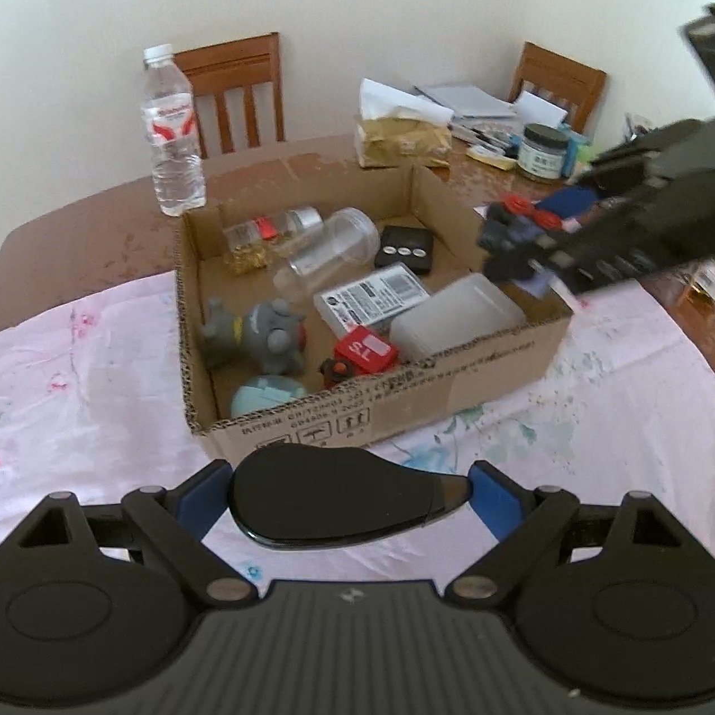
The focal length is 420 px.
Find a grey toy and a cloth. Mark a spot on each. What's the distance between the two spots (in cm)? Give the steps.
Grey toy: at (270, 335), depth ≈ 27.1 cm
Cloth: at (70, 398), depth ≈ 29.4 cm
Offset in the image plane ≈ 18.9 cm
Depth offset = 29.4 - 27.1 = 2.3 cm
Straight-line distance = √(offset in the image plane² + depth offset²) = √(18.9² + 2.3²) = 19.0 cm
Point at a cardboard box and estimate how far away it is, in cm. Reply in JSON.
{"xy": [367, 409], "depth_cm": 23.7}
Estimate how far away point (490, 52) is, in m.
1.149
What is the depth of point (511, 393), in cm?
30.8
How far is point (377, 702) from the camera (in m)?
0.037
